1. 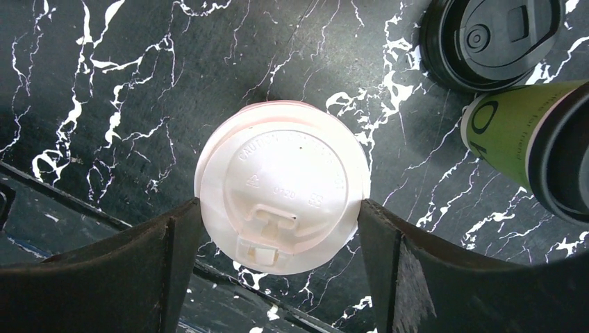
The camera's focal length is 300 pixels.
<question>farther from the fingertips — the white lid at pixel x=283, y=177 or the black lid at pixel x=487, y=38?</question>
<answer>the black lid</answer>
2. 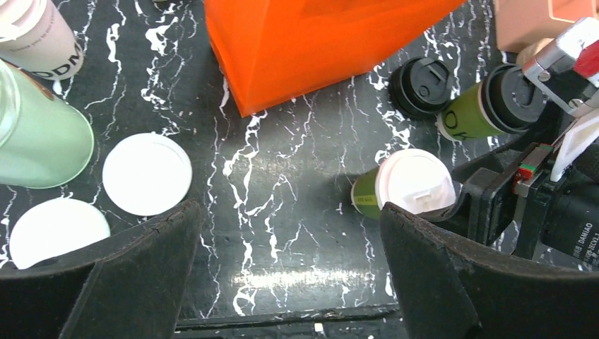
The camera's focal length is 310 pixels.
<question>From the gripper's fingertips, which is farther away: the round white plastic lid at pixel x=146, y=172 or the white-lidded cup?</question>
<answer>the white-lidded cup</answer>
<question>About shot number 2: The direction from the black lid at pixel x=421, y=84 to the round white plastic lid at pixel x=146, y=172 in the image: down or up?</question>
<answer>down</answer>
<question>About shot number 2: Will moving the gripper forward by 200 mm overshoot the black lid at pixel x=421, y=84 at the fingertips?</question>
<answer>nope</answer>
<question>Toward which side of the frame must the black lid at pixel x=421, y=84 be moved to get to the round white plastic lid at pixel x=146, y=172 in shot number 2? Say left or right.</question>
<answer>left</answer>
